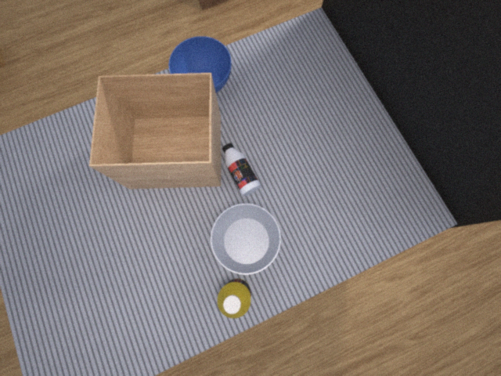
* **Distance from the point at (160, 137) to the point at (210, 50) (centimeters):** 27.7 centimeters
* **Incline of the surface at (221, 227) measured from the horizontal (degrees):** 78°
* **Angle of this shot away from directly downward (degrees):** 14°
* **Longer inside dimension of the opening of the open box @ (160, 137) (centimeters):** 23.3 centimeters
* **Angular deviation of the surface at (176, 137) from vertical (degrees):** 90°
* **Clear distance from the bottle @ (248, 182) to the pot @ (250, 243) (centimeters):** 4.3 centimeters
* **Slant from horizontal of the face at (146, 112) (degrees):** 90°
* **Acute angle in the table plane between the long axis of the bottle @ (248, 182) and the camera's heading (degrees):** 27°
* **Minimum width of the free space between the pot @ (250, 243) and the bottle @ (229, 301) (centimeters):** 1.6 centimeters
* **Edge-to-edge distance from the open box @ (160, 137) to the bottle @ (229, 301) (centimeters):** 23.3 centimeters
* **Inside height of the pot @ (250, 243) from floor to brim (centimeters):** 9.9 centimeters
